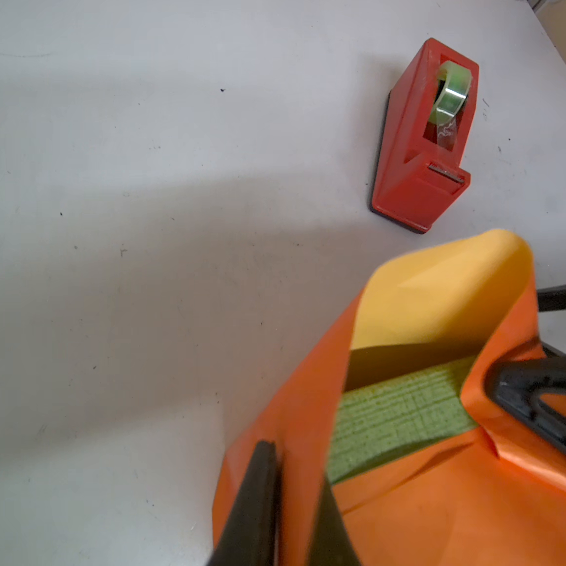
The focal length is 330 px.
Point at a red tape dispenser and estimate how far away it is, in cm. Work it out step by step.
Location: (421, 180)
Endpoints: (413, 230), (445, 46)
Apparent span = √((445 - 413)² + (230 - 46)²) = 187 px
Real span ≈ 16.0 cm
Distance from the camera = focal length × real span / apparent span = 330 × 16.0 / 187 = 28.2 cm
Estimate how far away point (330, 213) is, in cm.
29.0
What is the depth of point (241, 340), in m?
0.233
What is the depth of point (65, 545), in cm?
17.3
